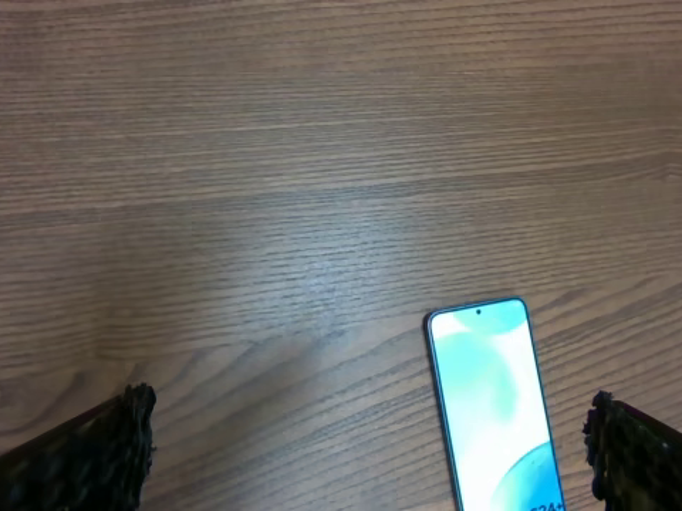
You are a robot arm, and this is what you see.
**Question:** For this image, determine the depth of the spot at column 448, row 60. Report lengths in cm. Use a full sentence.
**Answer:** In camera coordinates, the spot at column 448, row 60 has a depth of 34.0 cm.

**Question:** How far does the camera sit from the phone at pixel column 495, row 412? Report lengths in cm. Use a full sentence.
**Answer:** In camera coordinates, the phone at pixel column 495, row 412 has a depth of 30.1 cm.

**Question:** What's the camera depth reading for the spot at column 435, row 31? Report lengths in cm. Use a full sentence.
**Answer:** The camera is separated from the spot at column 435, row 31 by 34.1 cm.

**Question:** How far from the camera would you say the spot at column 544, row 95 is? Report lengths in cm. Use a full sentence.
**Answer:** The camera's distance to the spot at column 544, row 95 comes out to 35.3 cm.

**Question:** Camera distance of the spot at column 262, row 171? Report lengths in cm. Use a full sentence.
**Answer:** The spot at column 262, row 171 has a depth from the camera of 30.1 cm.

**Question:** At what distance from the camera does the spot at column 219, row 24 appear? Report lengths in cm. Use a full sentence.
**Answer:** The depth of the spot at column 219, row 24 is 30.8 cm.

**Question:** What is the direct line distance between the spot at column 262, row 171 and the phone at pixel column 495, row 412? Report lengths in cm. Use a full sentence.
**Answer:** As the crow flies, the spot at column 262, row 171 to the phone at pixel column 495, row 412 is 22.1 cm.

**Question:** In this picture, how far from the camera is the spot at column 41, row 222? Report lengths in cm. Use a full sentence.
**Answer:** Seen from the camera, the spot at column 41, row 222 lies at a depth of 27.2 cm.

